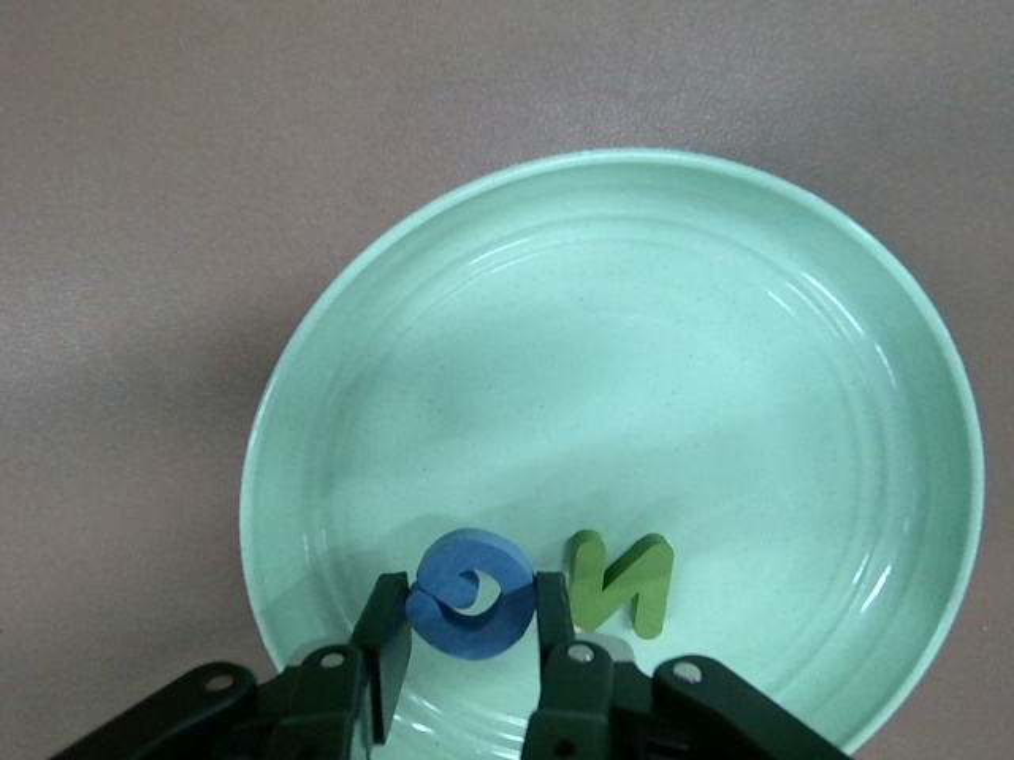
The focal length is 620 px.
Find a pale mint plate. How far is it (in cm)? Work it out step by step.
Location: (625, 344)
Edges: (273, 377), (982, 484)
Apparent size = √((982 − 273)² + (484 − 377)²) = 717 px
Actual size ≈ 18.7 cm
Distance = focal length × actual size / apparent size = 620 × 18.7 / 717 = 16.2 cm
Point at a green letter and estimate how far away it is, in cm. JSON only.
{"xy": [639, 577], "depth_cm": 18.6}
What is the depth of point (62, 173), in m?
0.16
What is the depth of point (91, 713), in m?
0.20
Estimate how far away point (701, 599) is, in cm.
19.3
